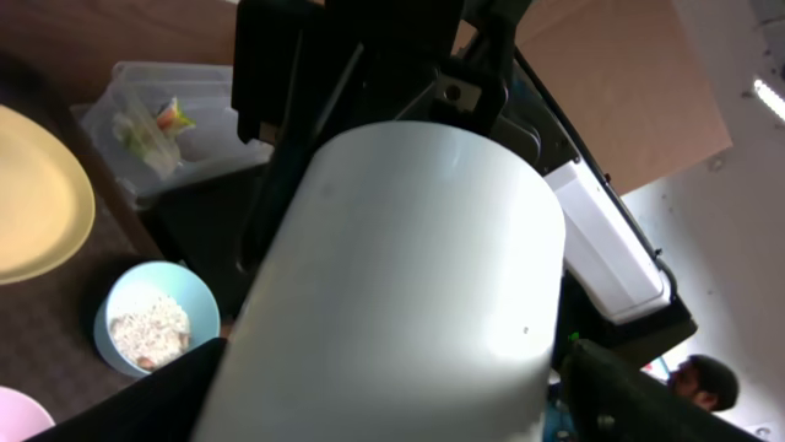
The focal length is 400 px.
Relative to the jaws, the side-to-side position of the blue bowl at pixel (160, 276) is 253 millimeters to the left.
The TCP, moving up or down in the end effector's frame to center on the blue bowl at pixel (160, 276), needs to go 171 millimeters down.
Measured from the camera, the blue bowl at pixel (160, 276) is 429 millimeters away.
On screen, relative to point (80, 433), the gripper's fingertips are higher.
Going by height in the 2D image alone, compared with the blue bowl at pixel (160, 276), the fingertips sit lower.
